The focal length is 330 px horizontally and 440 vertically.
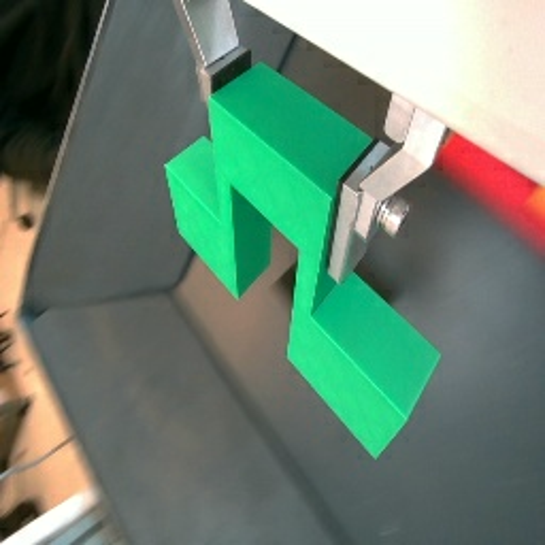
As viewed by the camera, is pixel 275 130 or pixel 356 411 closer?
pixel 275 130

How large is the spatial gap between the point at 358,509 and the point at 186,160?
1.303 feet

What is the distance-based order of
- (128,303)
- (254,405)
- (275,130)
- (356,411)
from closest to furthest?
(275,130)
(356,411)
(254,405)
(128,303)

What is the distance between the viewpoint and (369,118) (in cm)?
40.3

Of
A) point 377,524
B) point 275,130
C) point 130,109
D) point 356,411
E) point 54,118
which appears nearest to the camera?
point 275,130

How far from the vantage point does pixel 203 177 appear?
0.613ft

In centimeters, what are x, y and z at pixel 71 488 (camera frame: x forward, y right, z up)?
(58.4, -34.7, -28.9)

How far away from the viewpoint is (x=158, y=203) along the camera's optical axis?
0.497 metres

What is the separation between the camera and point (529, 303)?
33.4cm

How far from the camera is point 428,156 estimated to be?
0.297 ft

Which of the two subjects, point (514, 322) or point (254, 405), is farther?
point (254, 405)

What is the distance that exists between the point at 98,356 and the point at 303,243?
475 mm

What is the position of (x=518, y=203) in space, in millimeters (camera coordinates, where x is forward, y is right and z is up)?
(292, 224, 46)

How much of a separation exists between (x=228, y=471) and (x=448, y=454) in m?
0.274

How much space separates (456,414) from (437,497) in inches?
3.07

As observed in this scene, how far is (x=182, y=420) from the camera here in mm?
476

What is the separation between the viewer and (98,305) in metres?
0.540

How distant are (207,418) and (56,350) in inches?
9.70

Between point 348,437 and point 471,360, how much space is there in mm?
162

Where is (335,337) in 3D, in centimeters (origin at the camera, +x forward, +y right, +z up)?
(14.5, 3.0, -2.1)

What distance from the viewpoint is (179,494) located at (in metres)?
0.437

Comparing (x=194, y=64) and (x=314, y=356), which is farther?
(x=194, y=64)

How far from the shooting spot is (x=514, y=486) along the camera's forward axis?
0.345 meters
